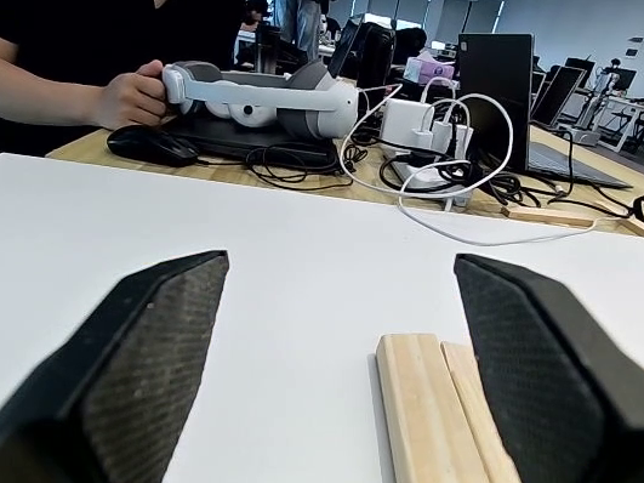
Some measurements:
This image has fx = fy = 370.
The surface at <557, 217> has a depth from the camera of 53.8 centimeters.
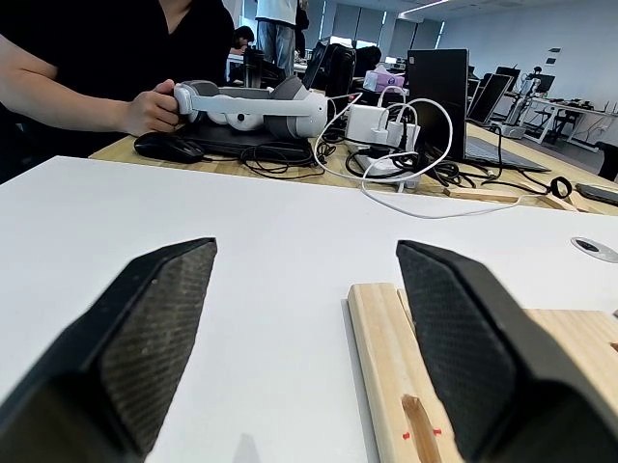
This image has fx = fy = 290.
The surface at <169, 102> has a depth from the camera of 54.2 centimeters.
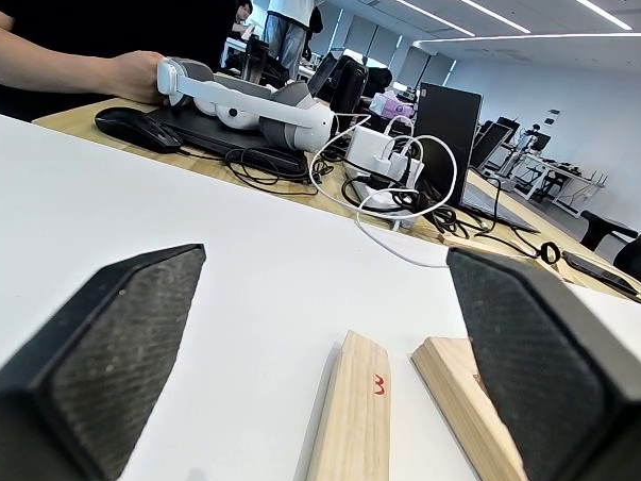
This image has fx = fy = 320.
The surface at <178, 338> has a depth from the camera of 8.4 centimeters.
